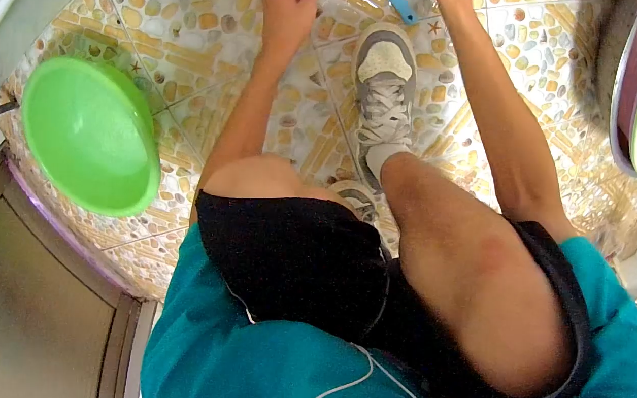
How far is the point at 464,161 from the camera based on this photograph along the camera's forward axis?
607 mm

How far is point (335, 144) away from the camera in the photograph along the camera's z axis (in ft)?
1.938

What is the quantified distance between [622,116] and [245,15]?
0.723 metres

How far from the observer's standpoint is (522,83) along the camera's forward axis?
47.8 centimetres

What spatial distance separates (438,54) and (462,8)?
19.3cm

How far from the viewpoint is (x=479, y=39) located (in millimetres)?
270

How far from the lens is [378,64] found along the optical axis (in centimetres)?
42.2

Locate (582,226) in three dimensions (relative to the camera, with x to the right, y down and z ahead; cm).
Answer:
(88.9, 12.2, 77.9)

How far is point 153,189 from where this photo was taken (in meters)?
0.505

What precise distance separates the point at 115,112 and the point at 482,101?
58.8 centimetres

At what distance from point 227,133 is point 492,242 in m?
0.305

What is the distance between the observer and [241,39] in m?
0.447

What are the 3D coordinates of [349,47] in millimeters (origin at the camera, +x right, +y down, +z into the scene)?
(45, -245, 462)

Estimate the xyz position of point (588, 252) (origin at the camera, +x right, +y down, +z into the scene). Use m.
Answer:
(0.224, 0.053, 0.187)

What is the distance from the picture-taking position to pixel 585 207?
28.62 inches

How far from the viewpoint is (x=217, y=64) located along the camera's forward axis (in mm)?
479
